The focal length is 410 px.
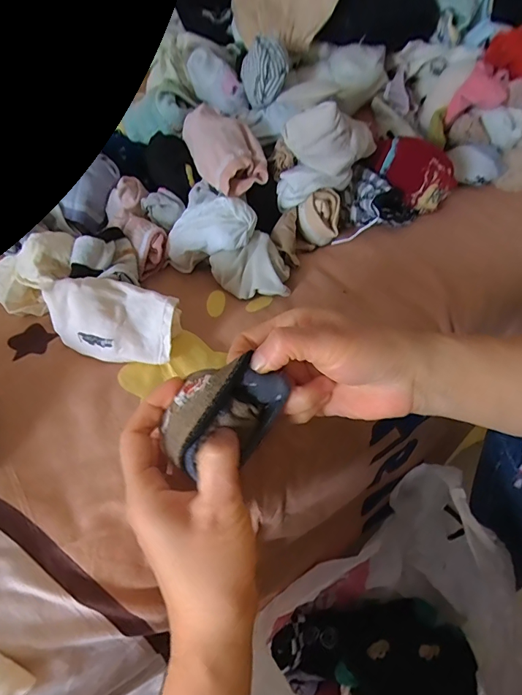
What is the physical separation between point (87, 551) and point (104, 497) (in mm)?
33

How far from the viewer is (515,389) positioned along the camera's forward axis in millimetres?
258

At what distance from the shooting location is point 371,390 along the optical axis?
0.263 meters

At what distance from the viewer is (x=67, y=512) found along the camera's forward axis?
0.895 feet

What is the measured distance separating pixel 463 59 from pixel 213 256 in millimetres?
373

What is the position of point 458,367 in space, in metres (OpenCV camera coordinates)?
(0.124, 0.013, 0.257)

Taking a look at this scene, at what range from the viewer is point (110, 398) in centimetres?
32.2

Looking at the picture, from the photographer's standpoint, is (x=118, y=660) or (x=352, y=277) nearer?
(x=118, y=660)

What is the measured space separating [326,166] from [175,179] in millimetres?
160

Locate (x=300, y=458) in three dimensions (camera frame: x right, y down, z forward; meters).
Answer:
(0.032, 0.088, 0.325)

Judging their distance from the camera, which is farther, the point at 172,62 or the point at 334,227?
the point at 172,62

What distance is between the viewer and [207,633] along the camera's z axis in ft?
0.659

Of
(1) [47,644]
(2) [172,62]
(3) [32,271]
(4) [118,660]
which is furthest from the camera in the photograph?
(2) [172,62]

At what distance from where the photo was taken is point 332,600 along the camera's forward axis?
0.571 metres

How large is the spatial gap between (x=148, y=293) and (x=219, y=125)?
0.193 metres

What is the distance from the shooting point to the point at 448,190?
17.04 inches

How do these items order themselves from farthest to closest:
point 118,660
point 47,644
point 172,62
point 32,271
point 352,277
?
1. point 172,62
2. point 352,277
3. point 32,271
4. point 118,660
5. point 47,644

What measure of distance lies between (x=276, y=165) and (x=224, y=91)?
12.6 cm

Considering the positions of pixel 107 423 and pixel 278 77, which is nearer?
pixel 107 423

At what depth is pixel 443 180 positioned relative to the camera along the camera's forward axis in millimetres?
421

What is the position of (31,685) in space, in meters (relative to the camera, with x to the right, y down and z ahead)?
(-0.129, 0.189, 0.230)

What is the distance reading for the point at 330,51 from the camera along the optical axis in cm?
46.5

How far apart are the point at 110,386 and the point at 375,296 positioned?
25.4cm
